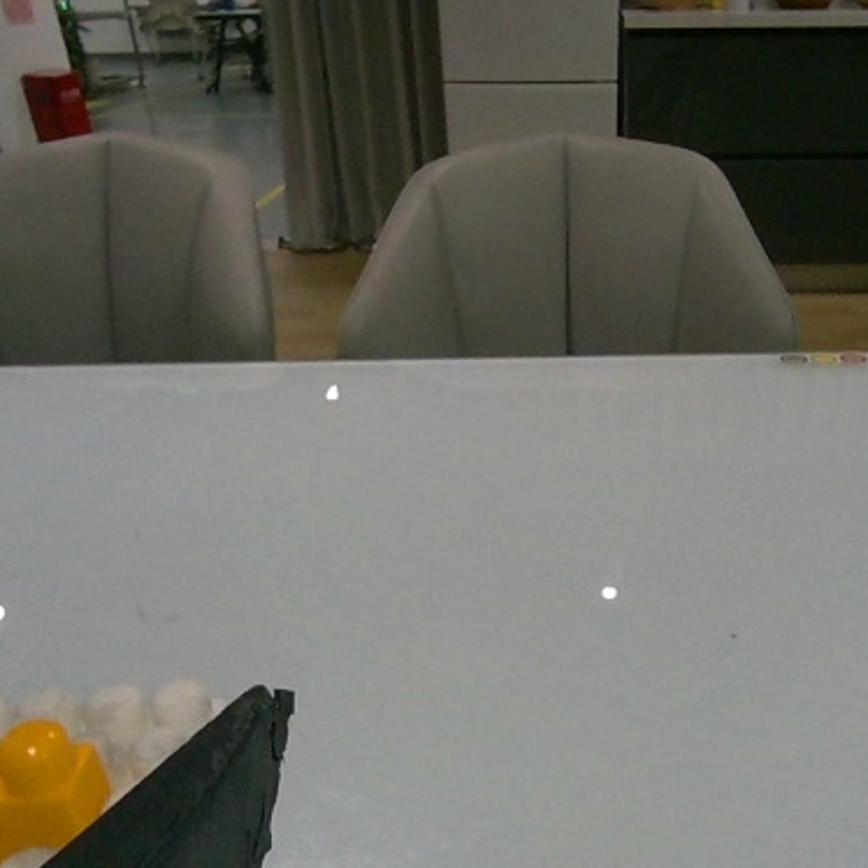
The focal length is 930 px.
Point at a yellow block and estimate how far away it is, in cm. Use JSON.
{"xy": [3, 790], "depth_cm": 36.5}
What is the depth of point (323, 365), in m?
0.91
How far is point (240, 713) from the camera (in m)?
0.09
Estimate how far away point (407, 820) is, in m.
0.42
